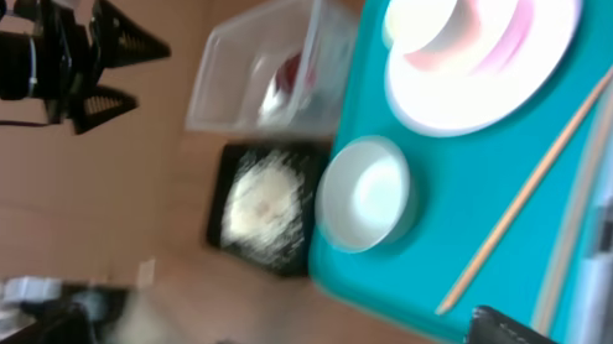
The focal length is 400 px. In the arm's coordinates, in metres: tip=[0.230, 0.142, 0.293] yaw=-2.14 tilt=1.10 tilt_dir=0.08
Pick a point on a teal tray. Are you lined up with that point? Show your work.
Teal tray: pixel (395, 279)
Going straight down, the gripper lands at: (579, 331)
Error right in the image ≈ -0.173 m
Error up in the image ≈ 0.052 m
Image right, in the arm's axes = (cos(yaw), sin(yaw)) = (cos(-2.14), sin(-2.14)) = (-0.539, -0.842)
Image up, in the arm's axes = (-sin(yaw), cos(yaw)) = (0.842, -0.539)
Move = error right · image right + error up · image up = -0.173 · (-0.539, -0.842) + 0.052 · (0.842, -0.539) = (0.137, 0.118) m
Goal = tip + move = (0.230, 0.142) + (0.137, 0.118) = (0.367, 0.260) m
Distance to move = √(0.137² + 0.118²) = 0.181 m
Lined up (within 0.02 m)? 0.181 ≥ 0.02, so no
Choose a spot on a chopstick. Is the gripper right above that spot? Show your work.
Chopstick: pixel (469, 272)
Going straight down, the gripper lands at: (579, 331)
Error right in the image ≈ -0.091 m
Error up in the image ≈ 0.050 m
Image right, in the arm's axes = (cos(yaw), sin(yaw)) = (cos(-2.14), sin(-2.14)) = (-0.539, -0.842)
Image up, in the arm's axes = (-sin(yaw), cos(yaw)) = (0.842, -0.539)
Move = error right · image right + error up · image up = -0.091 · (-0.539, -0.842) + 0.050 · (0.842, -0.539) = (0.091, 0.050) m
Goal = tip + move = (0.230, 0.142) + (0.091, 0.050) = (0.321, 0.192) m
Distance to move = √(0.091² + 0.050²) = 0.104 m
Lined up (within 0.02 m)? 0.104 ≥ 0.02, so no
